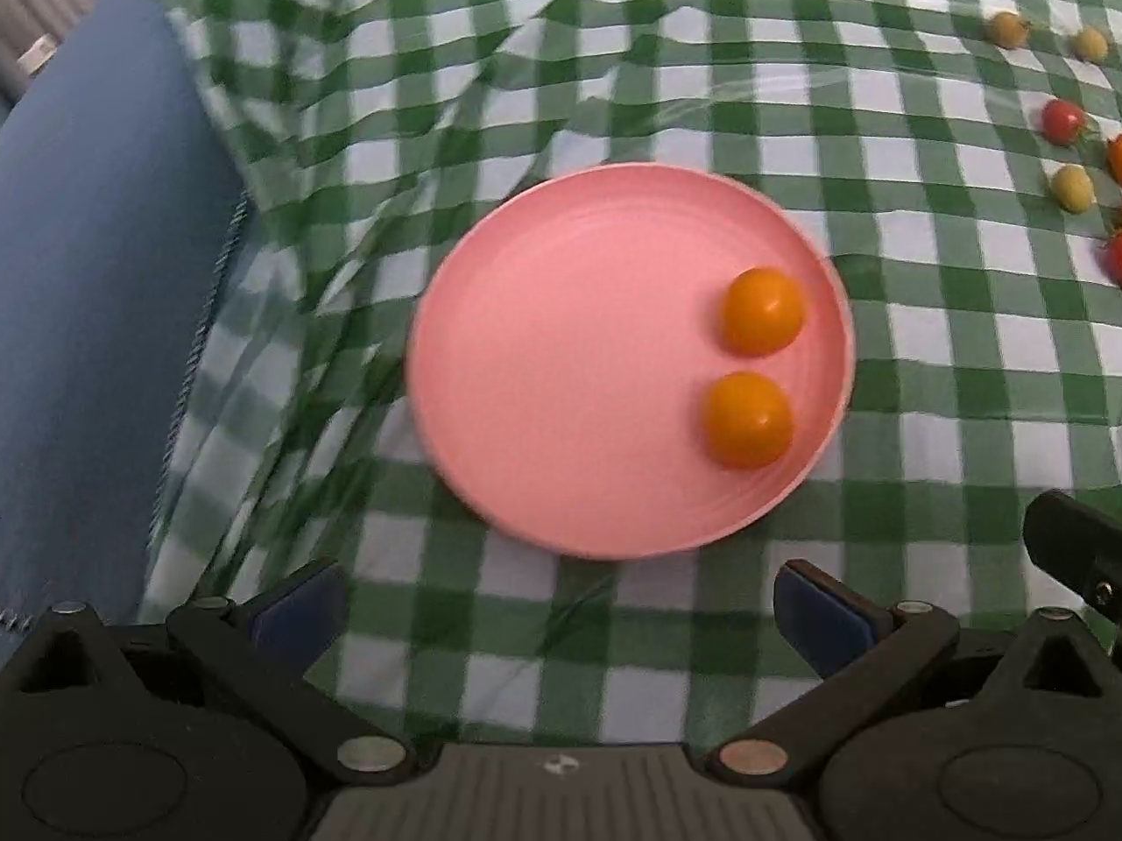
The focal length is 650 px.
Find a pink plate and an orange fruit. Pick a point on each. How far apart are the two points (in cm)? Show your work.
Pink plate: at (566, 353), depth ≈ 30.5 cm
Orange fruit: at (746, 420), depth ≈ 25.0 cm
Offset in the image plane ≈ 7.7 cm
Depth offset = 30.5 - 25.0 = 5.5 cm
Distance = sqrt(offset in the image plane^2 + depth offset^2) = sqrt(7.7^2 + 5.5^2) = 9.5 cm
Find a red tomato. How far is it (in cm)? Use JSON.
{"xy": [1062, 119], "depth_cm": 28.3}
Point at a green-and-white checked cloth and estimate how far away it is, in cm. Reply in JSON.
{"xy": [419, 24], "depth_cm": 41.1}
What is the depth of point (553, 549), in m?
0.249
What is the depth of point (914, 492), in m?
0.251
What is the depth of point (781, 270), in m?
0.289
